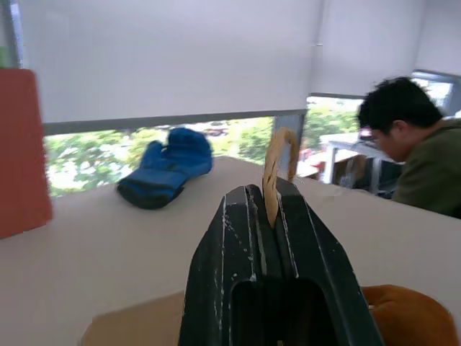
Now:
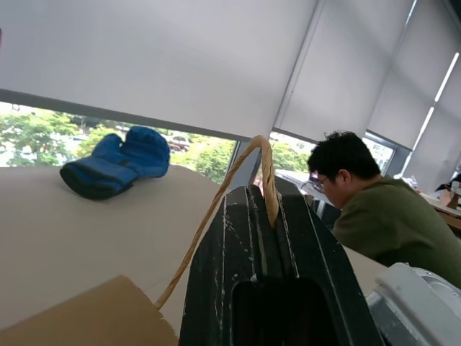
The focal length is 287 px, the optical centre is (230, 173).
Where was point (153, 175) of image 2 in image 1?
[201, 173]
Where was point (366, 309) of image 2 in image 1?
on the gripper
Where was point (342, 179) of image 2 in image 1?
[398, 131]
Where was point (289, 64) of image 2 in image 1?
[313, 22]
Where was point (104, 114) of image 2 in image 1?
[142, 123]
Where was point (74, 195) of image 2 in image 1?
[133, 209]
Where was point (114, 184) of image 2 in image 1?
[166, 191]
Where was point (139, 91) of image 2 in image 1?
[169, 92]
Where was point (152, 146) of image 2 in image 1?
[193, 145]
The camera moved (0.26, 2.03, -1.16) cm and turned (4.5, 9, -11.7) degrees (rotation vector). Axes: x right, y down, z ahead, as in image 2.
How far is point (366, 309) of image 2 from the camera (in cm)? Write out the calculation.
Match in image 1: it moves with the camera, so can't triangulate
Depth by eye: about 5.5 cm
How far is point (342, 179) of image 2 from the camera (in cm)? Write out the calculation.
Match in image 1: (398, 131)
Lens distortion: small
Without the rotation = (398, 131) rotated by (-4.5, -9, 11.7) degrees = (344, 184)
Disparity in y = 184 - 179 = 5 px, too small to triangulate
Depth by eye: about 95.6 cm
